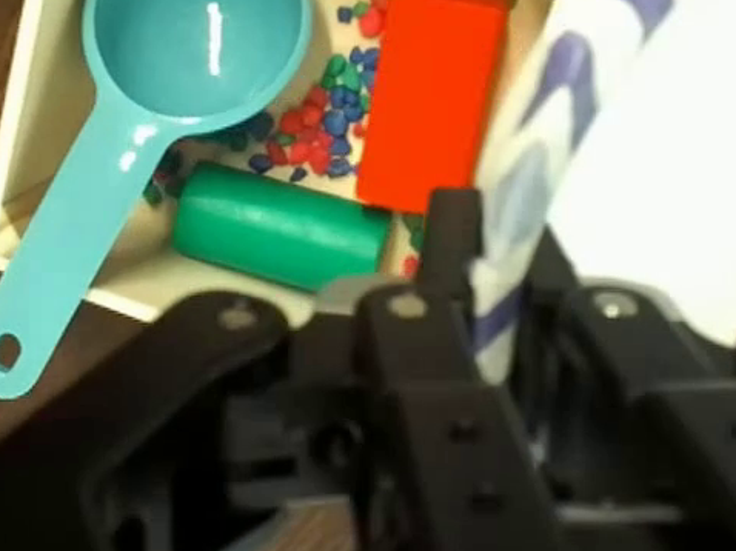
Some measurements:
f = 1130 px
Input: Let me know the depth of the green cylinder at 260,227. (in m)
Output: Its depth is about 0.326 meters.
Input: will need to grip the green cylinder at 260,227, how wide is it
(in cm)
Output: I'd estimate 2.8 centimeters.
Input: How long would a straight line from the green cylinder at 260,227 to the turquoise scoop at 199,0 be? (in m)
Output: roughly 0.067 meters
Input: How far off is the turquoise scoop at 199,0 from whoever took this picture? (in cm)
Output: It's roughly 31.8 centimeters from the lens.
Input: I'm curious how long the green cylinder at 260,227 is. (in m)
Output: I'd say 0.061 meters.
